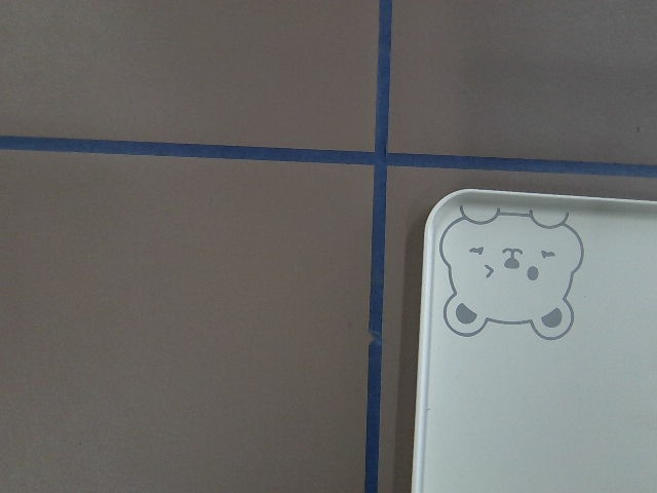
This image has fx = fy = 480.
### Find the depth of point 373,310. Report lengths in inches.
The camera is 14.2 inches from point 373,310.

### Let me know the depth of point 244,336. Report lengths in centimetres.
Maybe 35.7 centimetres.

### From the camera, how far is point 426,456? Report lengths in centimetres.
About 35.8 centimetres from the camera.

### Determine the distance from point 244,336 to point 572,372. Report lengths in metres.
That's roughly 0.252 metres.

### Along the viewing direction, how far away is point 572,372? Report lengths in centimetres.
The depth is 36.7 centimetres.

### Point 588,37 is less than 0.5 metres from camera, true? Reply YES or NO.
YES

